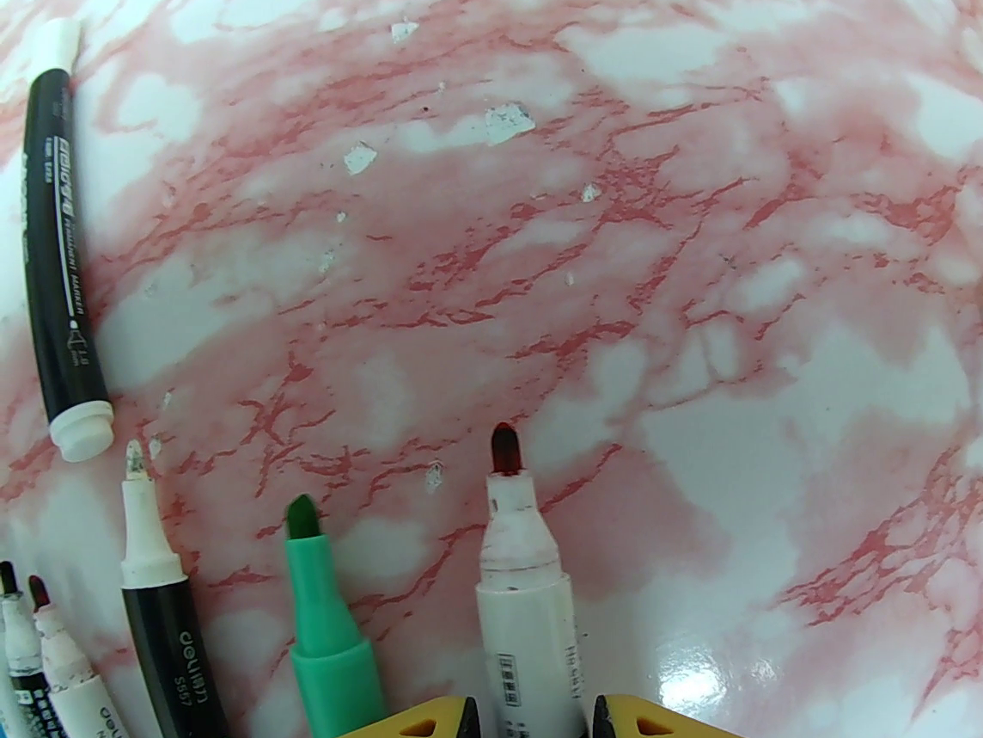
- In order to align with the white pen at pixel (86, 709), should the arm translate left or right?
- To line up with the white pen at pixel (86, 709), the gripper must shift left.
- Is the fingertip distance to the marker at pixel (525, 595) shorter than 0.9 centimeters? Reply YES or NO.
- NO
